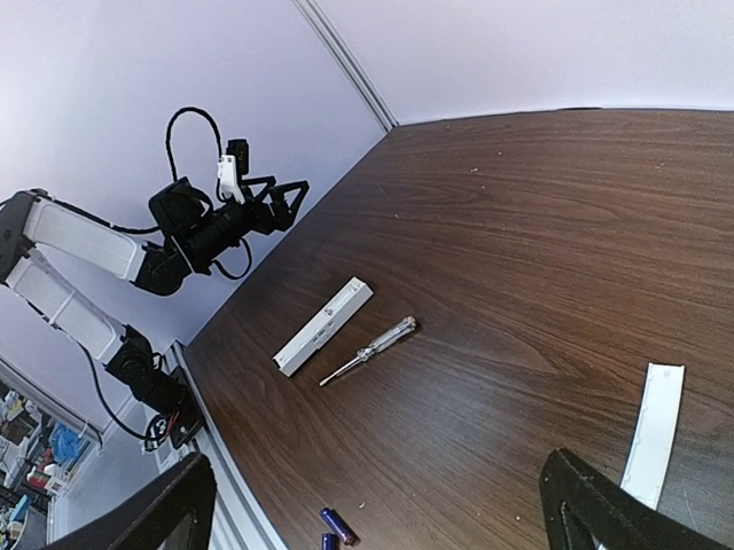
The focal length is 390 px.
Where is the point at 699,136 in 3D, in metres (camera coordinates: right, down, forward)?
(0.403, -0.168, 0.343)

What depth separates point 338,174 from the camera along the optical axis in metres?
0.901

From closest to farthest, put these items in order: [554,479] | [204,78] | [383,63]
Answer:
[554,479] → [204,78] → [383,63]

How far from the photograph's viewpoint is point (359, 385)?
0.399 metres

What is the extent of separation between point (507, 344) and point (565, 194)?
8.33 inches

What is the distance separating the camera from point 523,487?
23.8 centimetres

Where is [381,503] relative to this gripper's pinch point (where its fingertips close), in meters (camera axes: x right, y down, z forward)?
(0.006, 0.140, 0.197)

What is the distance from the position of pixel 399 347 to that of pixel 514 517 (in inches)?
8.51

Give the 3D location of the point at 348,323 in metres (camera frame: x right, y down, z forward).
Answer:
(-0.030, 0.063, 0.479)

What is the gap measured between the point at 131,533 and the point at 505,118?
0.724 meters

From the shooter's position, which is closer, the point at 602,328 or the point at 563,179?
the point at 602,328

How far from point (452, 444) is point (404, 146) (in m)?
0.632

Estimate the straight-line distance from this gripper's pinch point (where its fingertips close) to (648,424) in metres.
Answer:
0.233

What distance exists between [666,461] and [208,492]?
10.56 inches

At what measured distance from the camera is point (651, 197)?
0.340 m

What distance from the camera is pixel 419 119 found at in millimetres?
873

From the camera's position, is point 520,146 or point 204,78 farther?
point 204,78

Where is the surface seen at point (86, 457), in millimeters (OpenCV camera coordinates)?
(-635, 412, 634)

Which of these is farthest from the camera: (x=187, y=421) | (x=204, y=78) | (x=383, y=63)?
(x=383, y=63)

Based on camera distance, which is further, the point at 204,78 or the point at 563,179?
the point at 204,78

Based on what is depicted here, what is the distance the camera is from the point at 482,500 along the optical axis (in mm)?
248

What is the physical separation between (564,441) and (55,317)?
0.596 meters

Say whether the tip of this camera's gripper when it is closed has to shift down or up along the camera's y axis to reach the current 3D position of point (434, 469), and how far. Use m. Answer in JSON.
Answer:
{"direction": "down", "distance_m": 0.106}

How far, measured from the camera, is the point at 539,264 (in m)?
0.375

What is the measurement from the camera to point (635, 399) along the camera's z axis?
23.2 centimetres

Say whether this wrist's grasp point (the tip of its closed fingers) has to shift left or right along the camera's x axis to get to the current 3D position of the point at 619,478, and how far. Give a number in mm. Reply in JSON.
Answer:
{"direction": "right", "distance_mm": 166}

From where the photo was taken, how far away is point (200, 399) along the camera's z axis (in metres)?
0.545
